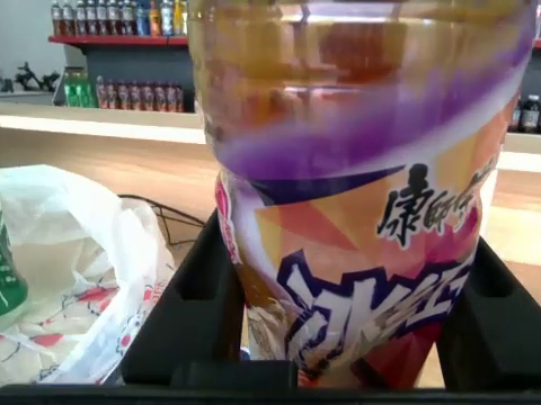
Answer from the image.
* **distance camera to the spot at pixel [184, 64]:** 204.6 cm
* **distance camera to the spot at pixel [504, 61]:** 5.2 cm
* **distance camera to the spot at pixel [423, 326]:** 7.8 cm
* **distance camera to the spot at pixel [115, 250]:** 39.5 cm
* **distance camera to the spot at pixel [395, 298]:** 7.0 cm
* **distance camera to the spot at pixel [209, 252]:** 9.4 cm
